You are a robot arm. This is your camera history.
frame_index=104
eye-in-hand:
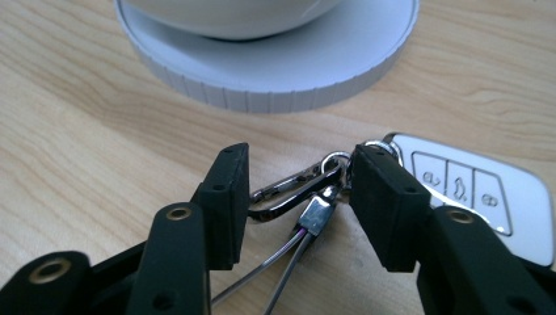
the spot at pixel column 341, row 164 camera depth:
10.0 centimetres
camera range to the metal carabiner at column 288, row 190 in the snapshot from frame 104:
12.0 centimetres
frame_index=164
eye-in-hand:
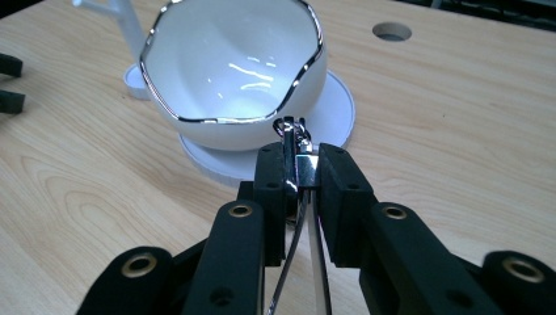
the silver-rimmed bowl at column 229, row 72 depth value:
26.1 centimetres
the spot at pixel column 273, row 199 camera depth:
7.5 centimetres
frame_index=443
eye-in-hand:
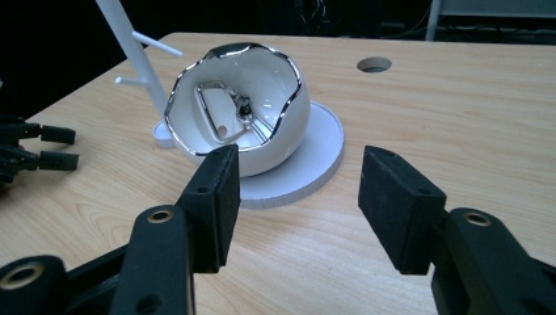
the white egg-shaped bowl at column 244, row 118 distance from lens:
31.9 centimetres
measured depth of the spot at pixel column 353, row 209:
25.4 centimetres
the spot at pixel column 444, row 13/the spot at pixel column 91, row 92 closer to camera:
the spot at pixel column 91, row 92
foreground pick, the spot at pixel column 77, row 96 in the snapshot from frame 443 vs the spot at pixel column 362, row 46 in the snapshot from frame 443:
the spot at pixel column 362, row 46 in the snapshot from frame 443
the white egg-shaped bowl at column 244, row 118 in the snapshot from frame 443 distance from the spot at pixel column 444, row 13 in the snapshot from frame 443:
147.9 centimetres
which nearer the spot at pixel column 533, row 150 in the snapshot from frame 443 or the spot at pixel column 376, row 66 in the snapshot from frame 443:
the spot at pixel column 533, row 150 in the snapshot from frame 443
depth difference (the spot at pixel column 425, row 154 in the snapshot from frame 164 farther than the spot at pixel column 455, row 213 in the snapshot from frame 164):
3.5 centimetres
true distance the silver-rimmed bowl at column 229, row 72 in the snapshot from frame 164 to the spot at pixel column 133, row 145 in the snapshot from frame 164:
11.6 centimetres
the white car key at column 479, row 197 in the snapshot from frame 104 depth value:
10.3 centimetres
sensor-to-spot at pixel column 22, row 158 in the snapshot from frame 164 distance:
26.8 centimetres
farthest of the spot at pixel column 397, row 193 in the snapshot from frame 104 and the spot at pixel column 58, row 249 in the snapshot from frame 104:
the spot at pixel column 58, row 249 in the snapshot from frame 104
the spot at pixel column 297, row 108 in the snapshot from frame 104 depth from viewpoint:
13.6 centimetres
